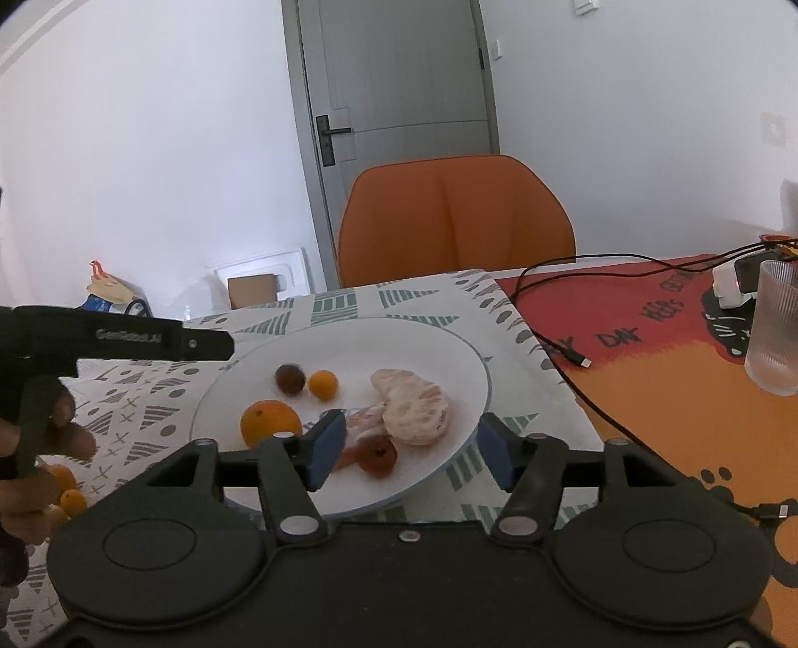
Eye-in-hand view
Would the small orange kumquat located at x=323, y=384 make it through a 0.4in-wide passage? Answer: nope
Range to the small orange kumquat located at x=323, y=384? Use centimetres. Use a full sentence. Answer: The distance between the lens and the small orange kumquat located at x=323, y=384 is 27.9cm.
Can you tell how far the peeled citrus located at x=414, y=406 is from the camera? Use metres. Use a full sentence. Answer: The peeled citrus located at x=414, y=406 lies at roughly 0.232m from the camera.
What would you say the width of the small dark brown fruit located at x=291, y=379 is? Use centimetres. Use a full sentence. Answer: A grasp on the small dark brown fruit located at x=291, y=379 requires a jaw opening of about 2.6cm.
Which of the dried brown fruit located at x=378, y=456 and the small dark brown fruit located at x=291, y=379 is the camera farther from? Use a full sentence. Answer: Of the dried brown fruit located at x=378, y=456 and the small dark brown fruit located at x=291, y=379, the more remote from the camera is the small dark brown fruit.
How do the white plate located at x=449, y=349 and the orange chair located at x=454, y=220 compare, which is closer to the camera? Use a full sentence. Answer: In the comparison between the white plate located at x=449, y=349 and the orange chair located at x=454, y=220, the closer to the camera is the white plate.
